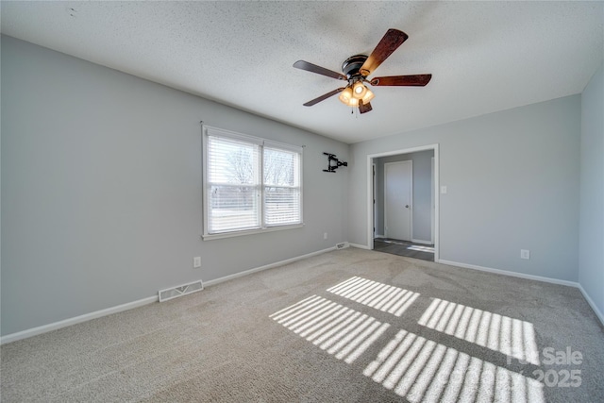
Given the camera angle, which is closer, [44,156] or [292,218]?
[44,156]

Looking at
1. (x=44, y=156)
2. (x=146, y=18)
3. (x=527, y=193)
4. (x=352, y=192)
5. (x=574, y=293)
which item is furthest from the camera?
(x=352, y=192)

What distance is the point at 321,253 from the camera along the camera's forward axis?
174 inches

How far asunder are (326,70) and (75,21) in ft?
6.20

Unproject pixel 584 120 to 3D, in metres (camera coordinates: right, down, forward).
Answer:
(3.32, -0.95, 2.55)

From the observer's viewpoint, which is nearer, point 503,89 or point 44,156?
point 44,156

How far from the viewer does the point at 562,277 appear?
2801 millimetres

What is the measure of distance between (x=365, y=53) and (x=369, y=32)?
9.5 inches

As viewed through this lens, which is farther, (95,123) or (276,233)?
(276,233)

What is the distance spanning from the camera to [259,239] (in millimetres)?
3391

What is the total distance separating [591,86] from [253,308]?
432 centimetres

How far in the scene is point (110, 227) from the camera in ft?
7.07

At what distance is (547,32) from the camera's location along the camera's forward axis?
1.68 meters

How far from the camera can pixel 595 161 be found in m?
2.18

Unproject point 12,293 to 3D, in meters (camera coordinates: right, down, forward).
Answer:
(-2.32, 0.74, 1.74)

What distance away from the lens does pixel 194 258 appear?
8.89 ft

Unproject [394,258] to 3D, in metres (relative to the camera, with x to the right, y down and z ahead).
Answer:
(1.74, 1.07, 4.10)

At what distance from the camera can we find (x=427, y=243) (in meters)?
5.40

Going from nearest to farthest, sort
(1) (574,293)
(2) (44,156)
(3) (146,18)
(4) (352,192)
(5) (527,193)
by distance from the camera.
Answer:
(3) (146,18) < (2) (44,156) < (1) (574,293) < (5) (527,193) < (4) (352,192)

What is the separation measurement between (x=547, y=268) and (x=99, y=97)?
18.5 ft

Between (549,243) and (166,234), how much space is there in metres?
4.87

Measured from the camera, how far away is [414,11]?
58.9 inches

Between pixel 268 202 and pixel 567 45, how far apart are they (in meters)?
3.51
